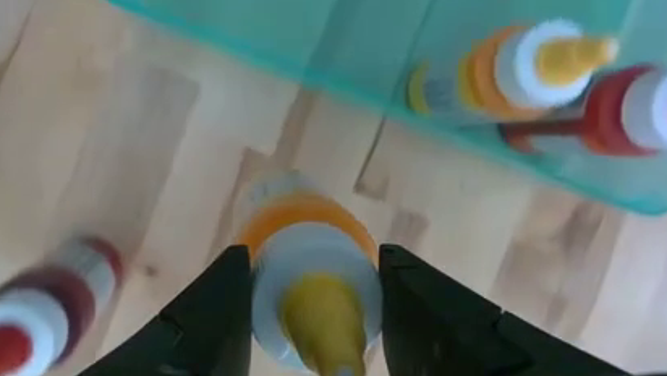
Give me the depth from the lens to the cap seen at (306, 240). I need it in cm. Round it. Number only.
10
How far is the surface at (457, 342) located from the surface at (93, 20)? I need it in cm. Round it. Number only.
23
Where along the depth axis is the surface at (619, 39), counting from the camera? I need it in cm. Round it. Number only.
29
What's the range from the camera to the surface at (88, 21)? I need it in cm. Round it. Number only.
24
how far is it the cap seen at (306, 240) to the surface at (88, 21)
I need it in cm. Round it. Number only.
20
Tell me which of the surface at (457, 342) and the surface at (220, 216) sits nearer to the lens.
surface at (457, 342)
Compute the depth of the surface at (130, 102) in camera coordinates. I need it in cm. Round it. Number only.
24
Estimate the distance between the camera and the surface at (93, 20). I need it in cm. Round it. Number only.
24
